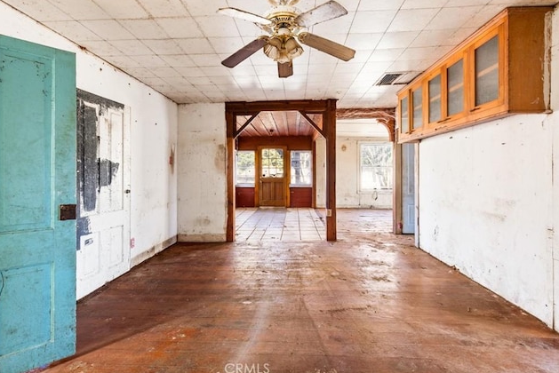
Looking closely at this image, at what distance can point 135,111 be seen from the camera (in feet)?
12.7

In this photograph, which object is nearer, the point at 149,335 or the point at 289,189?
the point at 149,335

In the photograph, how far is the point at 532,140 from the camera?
2.39 m

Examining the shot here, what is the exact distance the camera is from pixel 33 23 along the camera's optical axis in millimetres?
2391

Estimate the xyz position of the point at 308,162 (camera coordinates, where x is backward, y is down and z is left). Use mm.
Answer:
(-10586, -919, -1108)

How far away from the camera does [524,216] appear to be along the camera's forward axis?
2476 millimetres

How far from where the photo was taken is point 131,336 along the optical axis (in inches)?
85.5

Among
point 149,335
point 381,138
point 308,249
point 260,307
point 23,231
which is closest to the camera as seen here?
point 23,231

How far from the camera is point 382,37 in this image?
279 centimetres

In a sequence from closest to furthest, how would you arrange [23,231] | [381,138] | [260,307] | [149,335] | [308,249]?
[23,231] < [149,335] < [260,307] < [308,249] < [381,138]

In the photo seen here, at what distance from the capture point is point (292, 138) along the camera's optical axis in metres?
10.5

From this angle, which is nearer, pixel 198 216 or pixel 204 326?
pixel 204 326

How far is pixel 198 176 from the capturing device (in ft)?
17.3

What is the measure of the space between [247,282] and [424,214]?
3049 millimetres

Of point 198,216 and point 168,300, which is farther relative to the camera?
point 198,216

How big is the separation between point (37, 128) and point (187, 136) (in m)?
3.52

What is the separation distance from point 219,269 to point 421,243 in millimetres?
3262

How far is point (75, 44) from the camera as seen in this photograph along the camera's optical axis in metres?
2.84

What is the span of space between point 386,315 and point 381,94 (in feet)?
12.1

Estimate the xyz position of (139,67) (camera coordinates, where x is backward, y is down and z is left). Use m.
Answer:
(-3.50, -1.48, 1.75)

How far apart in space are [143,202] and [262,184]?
666 centimetres

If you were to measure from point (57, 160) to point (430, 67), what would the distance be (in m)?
4.07

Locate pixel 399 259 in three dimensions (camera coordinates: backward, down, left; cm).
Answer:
(-408, 107, -175)
